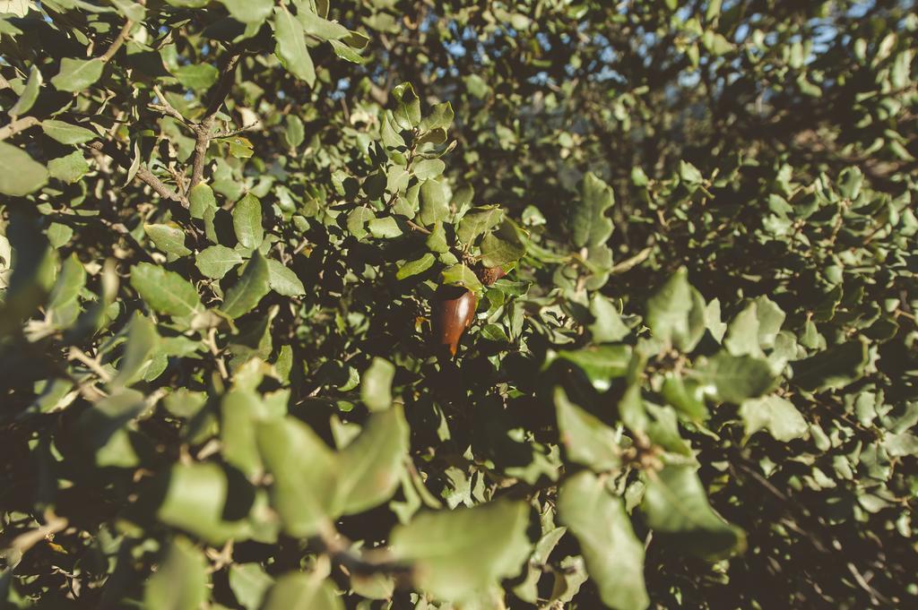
The depth of the brown acorn seen at column 452, row 314 is two hundred three millimetres.
The distance of the thin twig seen at column 211, row 118 from pixel column 208, row 494 is about one hundred fifty-nine millimetres.
Measured in 3D, the distance from pixel column 207, row 519 to pixel column 917, row 497 is three hundred seventeen millimetres.
The thin twig seen at column 211, row 118 sits two hundred nineteen millimetres from the camera.
Seen from the camera, pixel column 208, row 494 lies at a depth of one hundred seventeen millimetres.
Pixel column 207, row 519 sits one hundred sixteen millimetres from the camera.
